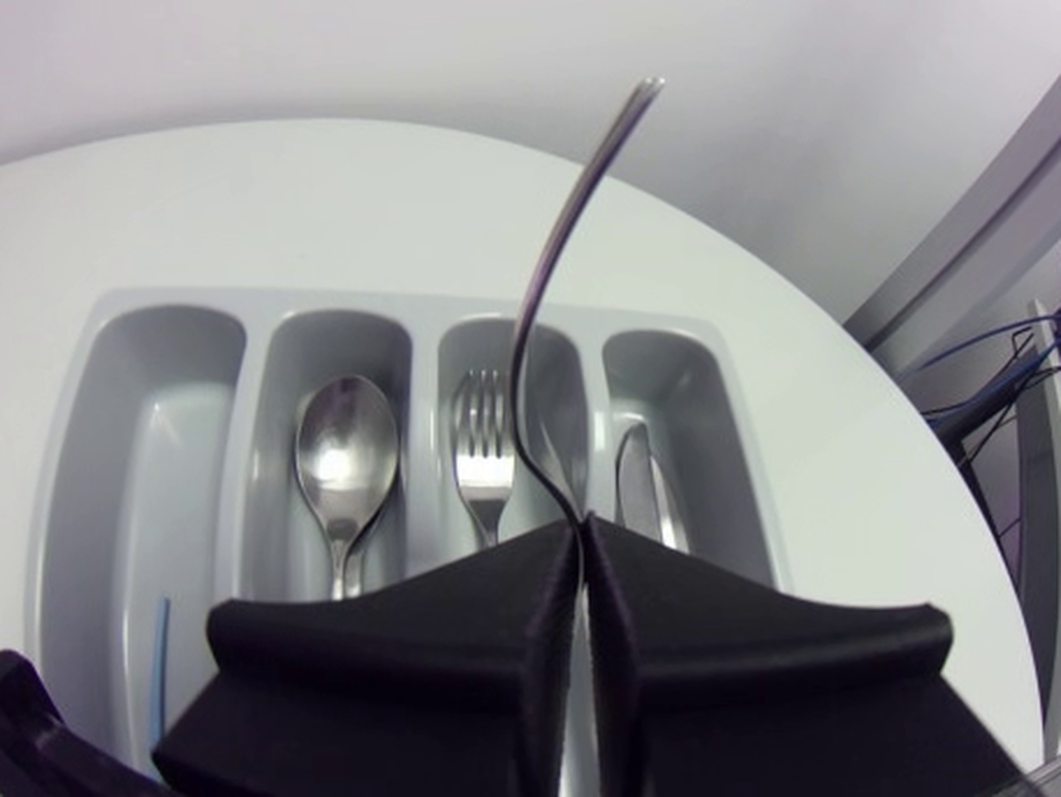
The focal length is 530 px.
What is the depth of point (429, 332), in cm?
19.1
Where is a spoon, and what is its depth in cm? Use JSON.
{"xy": [348, 429], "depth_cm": 19.3}
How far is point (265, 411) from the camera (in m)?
0.162
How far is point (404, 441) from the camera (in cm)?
18.1
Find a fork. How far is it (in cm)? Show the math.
Pixel: (483, 429)
Opposite edges: (455, 458), (513, 458)
Apparent size = 513 - 455 = 58 px
Physical size ≈ 2.4 cm
Depth = focal length × physical size / apparent size = 530 × 2.4 / 58 = 21.9 cm
